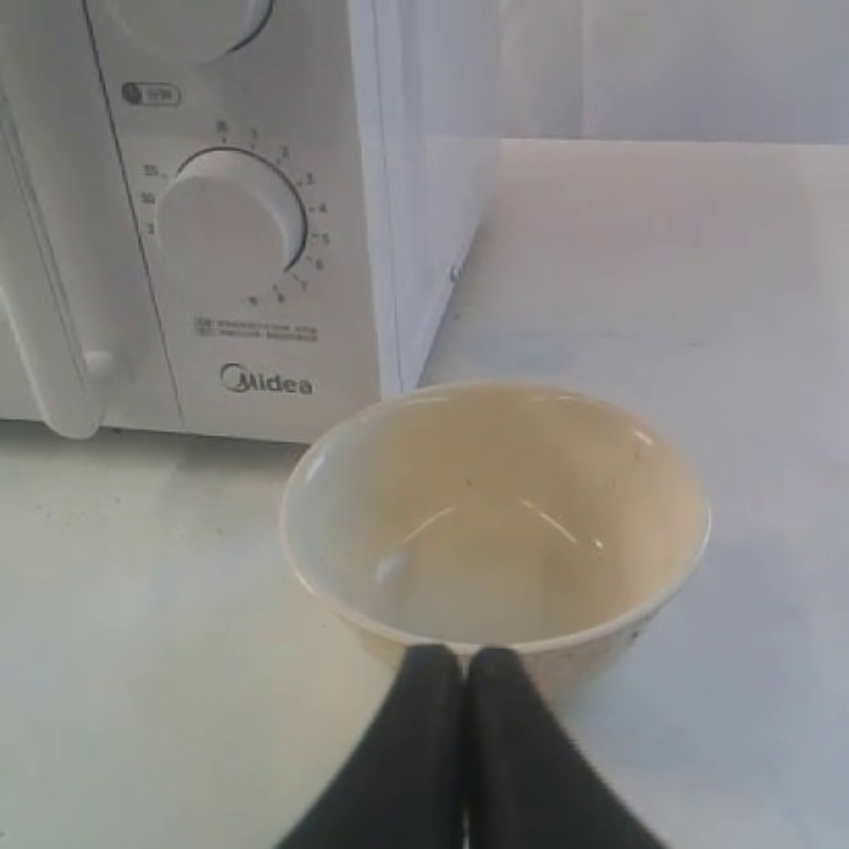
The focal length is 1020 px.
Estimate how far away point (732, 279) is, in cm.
57.3
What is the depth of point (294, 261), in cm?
35.3
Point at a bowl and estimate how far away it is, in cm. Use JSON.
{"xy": [494, 515], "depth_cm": 38.3}
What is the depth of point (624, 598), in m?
0.345
